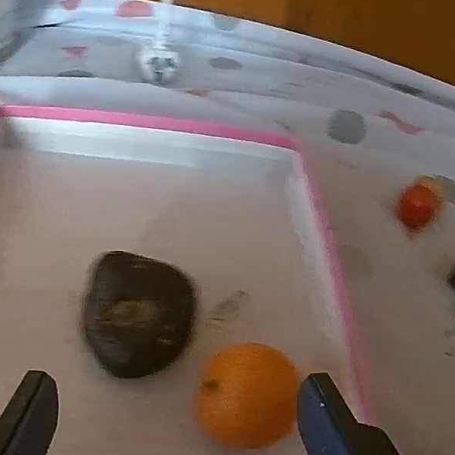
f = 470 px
Operator: The pink-rimmed tray vs the dark fruit, which is nearer the lens?
(A) the dark fruit (B) the pink-rimmed tray
Robot: (A) the dark fruit
Operator: 2 cm of clearance, enough for the dark fruit?
(A) No (B) Yes
Robot: (A) No
